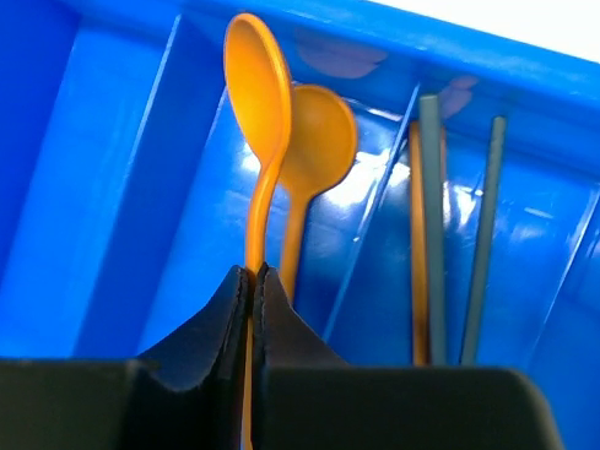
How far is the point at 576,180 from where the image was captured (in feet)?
0.626

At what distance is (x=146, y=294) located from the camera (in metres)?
0.212

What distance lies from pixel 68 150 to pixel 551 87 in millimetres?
204

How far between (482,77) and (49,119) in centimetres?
19.5

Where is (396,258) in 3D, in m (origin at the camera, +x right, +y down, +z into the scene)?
(0.040, 0.014, 0.203)

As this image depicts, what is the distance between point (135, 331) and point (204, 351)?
0.146m

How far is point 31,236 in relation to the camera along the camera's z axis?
23.1 cm

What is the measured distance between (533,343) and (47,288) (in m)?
0.222

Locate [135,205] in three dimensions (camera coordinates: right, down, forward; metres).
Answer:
(-0.061, -0.007, 0.176)

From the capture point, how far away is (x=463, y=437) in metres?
0.031

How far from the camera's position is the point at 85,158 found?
225mm

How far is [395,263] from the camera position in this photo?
203 mm

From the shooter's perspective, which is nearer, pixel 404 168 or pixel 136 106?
pixel 404 168

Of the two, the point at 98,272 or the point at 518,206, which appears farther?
the point at 518,206

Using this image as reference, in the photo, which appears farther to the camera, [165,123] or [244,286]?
[165,123]

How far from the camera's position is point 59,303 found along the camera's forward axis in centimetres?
23.0

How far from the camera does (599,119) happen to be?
0.137m
